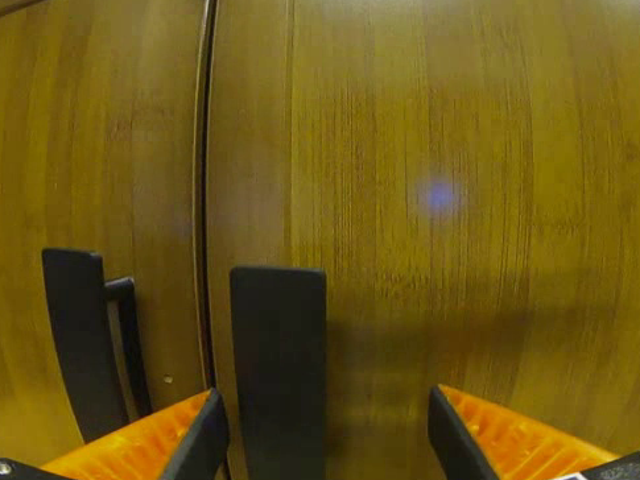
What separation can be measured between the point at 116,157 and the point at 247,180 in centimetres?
6.5

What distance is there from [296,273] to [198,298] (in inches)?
2.24

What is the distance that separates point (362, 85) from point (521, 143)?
0.06 m

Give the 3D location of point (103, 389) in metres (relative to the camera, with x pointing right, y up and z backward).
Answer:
(-0.089, -0.073, -0.150)

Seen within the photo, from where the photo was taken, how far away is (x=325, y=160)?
0.15m

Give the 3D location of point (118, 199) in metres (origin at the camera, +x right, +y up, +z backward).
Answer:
(-0.089, 0.019, -0.171)

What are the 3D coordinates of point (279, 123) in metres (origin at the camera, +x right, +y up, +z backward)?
(-0.016, 0.050, -0.153)

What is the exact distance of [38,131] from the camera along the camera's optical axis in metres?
0.18

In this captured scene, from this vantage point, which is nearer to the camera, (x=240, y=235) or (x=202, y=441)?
(x=202, y=441)

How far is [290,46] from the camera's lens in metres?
0.15

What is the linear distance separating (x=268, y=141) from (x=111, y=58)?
0.10 m

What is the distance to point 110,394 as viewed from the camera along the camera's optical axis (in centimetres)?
15.0

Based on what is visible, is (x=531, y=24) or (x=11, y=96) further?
(x=11, y=96)

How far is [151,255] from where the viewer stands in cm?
17.1

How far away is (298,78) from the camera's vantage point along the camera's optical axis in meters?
0.15

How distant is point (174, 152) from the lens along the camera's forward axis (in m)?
0.16

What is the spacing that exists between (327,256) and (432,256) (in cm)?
3.8

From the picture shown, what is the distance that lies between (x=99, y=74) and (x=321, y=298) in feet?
0.50

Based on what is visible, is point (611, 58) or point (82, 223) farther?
point (82, 223)

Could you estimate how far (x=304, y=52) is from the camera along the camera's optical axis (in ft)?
0.48

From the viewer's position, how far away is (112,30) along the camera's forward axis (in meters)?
0.16
